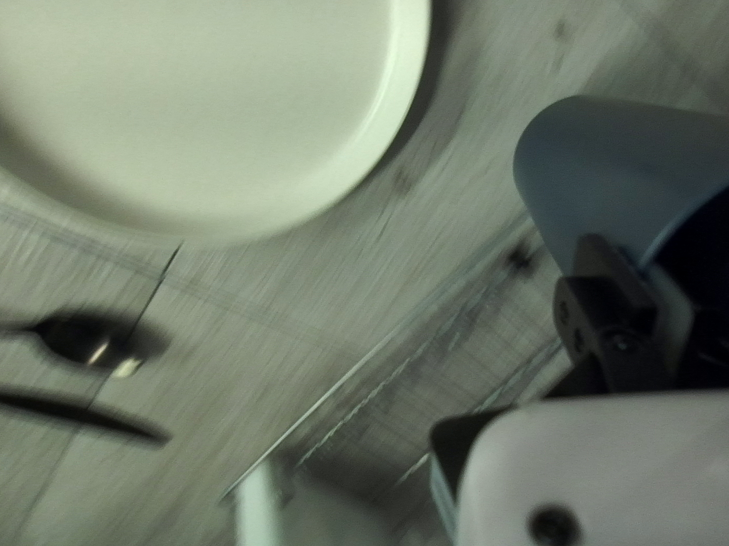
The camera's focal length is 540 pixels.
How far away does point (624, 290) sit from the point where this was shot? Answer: 12.5 centimeters.
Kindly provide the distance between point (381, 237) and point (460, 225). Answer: 5.8 centimeters.
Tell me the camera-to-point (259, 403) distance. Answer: 41.7 centimeters.
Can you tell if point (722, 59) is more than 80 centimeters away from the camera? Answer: No.
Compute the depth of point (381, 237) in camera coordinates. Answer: 37.4 centimeters.
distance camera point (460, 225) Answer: 38.2 centimeters.
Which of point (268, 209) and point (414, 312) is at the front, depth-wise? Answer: Point (268, 209).
